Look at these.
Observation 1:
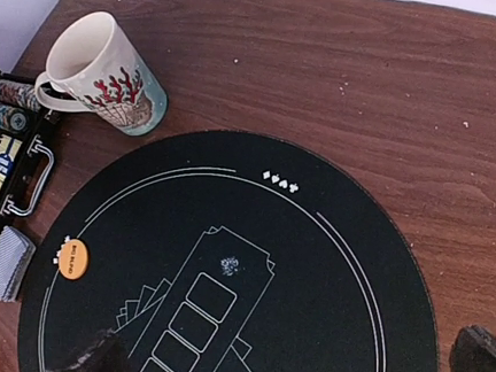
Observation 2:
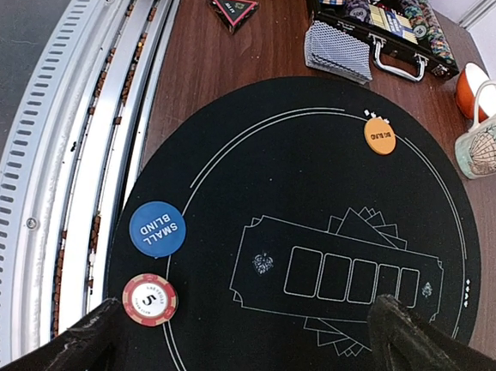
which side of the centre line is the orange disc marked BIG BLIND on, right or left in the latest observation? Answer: right
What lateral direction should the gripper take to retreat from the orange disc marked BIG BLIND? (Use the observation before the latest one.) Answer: right
